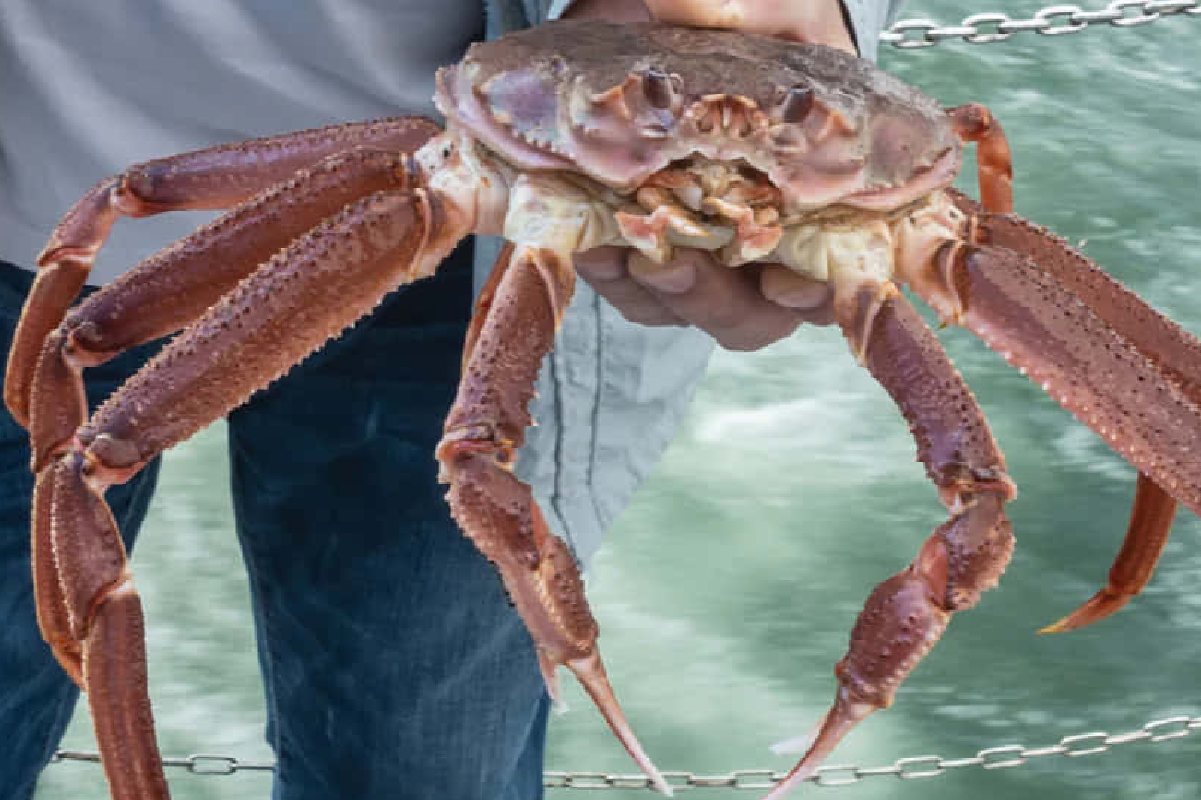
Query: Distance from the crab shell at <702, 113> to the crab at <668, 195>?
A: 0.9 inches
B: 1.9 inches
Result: A: 0.9 inches
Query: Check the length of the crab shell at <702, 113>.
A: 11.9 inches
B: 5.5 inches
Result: B: 5.5 inches
